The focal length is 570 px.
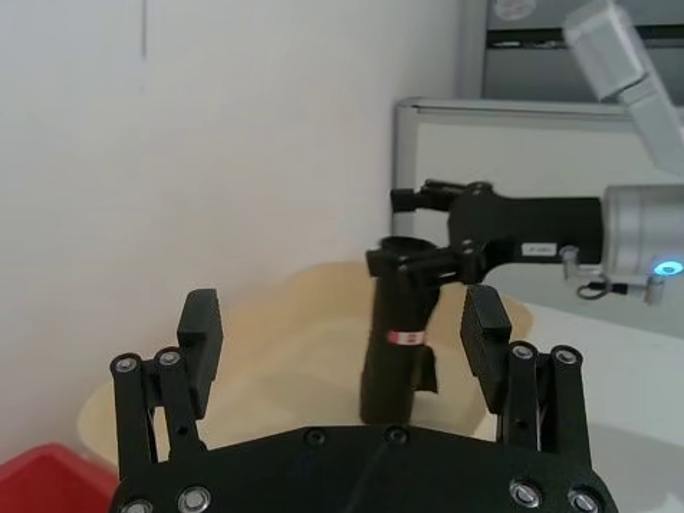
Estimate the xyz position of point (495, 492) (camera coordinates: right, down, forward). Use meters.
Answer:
(0.031, 0.048, 0.115)

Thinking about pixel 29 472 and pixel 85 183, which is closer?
pixel 29 472

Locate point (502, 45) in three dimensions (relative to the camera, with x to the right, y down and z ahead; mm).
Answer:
(264, -349, 940)

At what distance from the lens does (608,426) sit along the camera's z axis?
53.3 centimetres

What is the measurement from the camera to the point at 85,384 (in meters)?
0.453

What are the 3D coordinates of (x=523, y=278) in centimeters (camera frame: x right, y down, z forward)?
(24.8, 2.9, 78.1)

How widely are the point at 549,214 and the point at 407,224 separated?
1.529ft

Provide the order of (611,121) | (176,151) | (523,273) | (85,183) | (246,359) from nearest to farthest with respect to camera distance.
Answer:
(85,183)
(176,151)
(246,359)
(611,121)
(523,273)

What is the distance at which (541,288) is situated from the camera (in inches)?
30.32

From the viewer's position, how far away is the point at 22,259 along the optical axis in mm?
385

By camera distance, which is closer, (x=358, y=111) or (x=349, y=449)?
(x=349, y=449)

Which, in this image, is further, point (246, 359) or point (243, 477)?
point (246, 359)

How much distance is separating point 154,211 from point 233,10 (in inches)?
7.37

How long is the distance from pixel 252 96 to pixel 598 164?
1.390 feet

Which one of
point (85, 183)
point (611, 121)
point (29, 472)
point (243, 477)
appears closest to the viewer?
point (243, 477)

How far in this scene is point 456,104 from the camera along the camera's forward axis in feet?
2.423

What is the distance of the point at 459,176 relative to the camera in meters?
0.766

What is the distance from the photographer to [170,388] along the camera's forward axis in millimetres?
146

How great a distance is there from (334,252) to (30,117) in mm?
421

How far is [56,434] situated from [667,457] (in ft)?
1.682

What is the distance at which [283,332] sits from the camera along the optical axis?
63.3 centimetres

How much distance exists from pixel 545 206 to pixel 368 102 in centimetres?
38.8

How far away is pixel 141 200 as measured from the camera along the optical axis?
456mm
